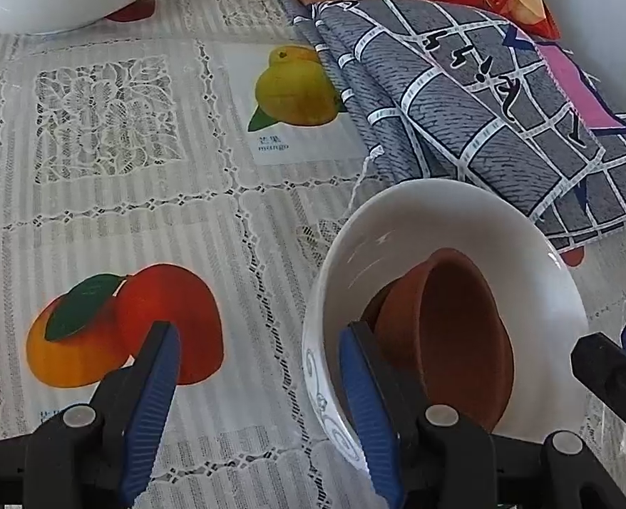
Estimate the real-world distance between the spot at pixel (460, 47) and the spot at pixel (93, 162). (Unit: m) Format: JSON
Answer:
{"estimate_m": 0.237}
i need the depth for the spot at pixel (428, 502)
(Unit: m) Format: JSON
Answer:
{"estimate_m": 0.070}
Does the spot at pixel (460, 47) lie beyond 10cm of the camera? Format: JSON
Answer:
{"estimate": true}
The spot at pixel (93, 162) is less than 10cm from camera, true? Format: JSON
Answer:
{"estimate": false}
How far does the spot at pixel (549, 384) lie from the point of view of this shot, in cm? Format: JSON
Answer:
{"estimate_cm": 16.1}
